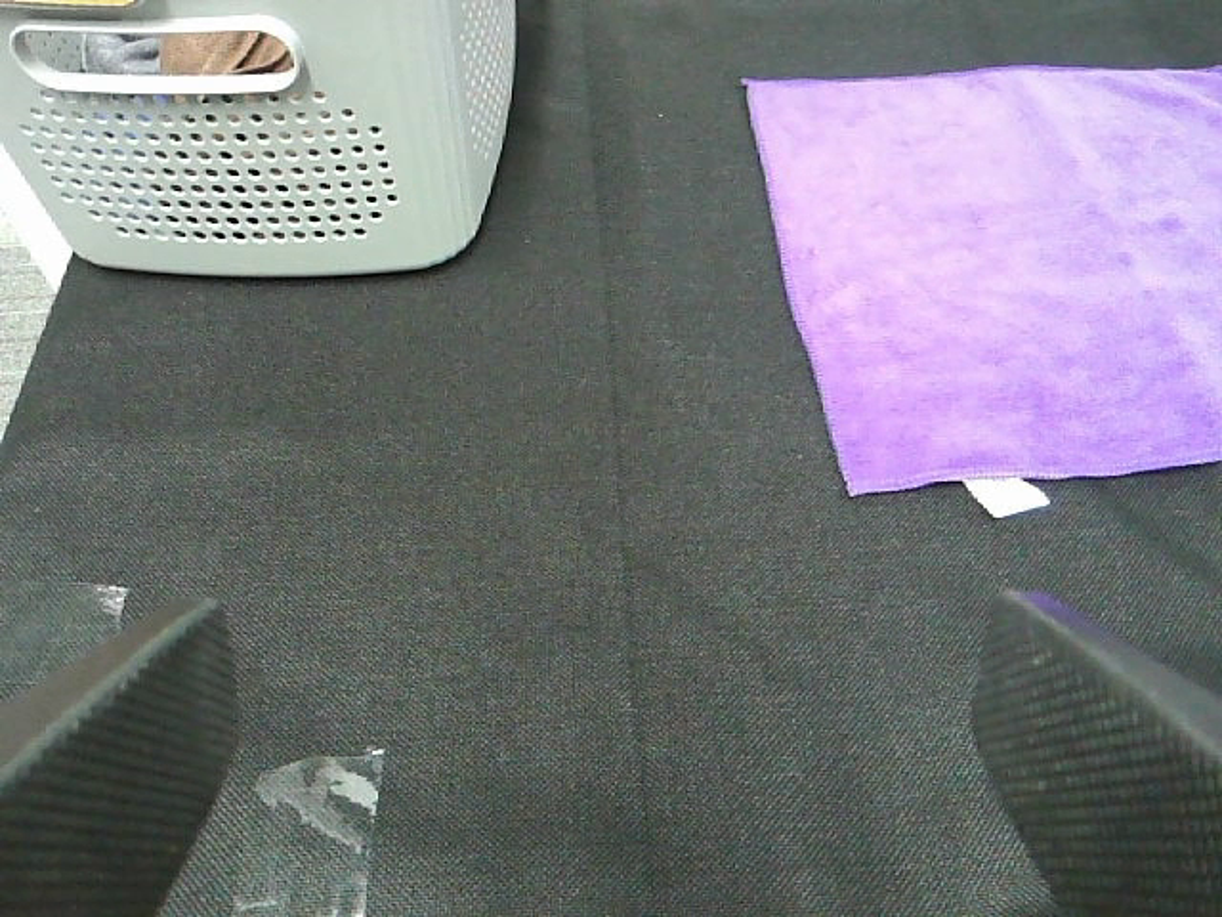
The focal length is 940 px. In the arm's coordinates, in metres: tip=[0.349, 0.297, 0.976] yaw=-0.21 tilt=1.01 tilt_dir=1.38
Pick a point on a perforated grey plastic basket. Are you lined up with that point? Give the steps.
Perforated grey plastic basket: at (266, 151)
Where the gripper would land, going straight down: below the image
Gap right in the image: about -0.165 m
Gap up in the image: about 0.327 m
Image right, in the arm's axes = (cos(yaw), sin(yaw)) = (cos(-0.21), sin(-0.21)) = (0.978, -0.208)
Image up, in the arm's axes = (-sin(yaw), cos(yaw)) = (0.208, 0.978)
Move = gap right * image right + gap up * image up = -0.165 * (0.978, -0.208) + 0.327 * (0.208, 0.978) = (-0.093, 0.354) m
New position = tip + move = (0.349, 0.297) + (-0.093, 0.354) = (0.256, 0.651) m
Length of the move = sqrt((-0.093)^2 + 0.354^2) = 0.366 m
Lined up (within 0.02 m)? 0.366 >= 0.02, so no
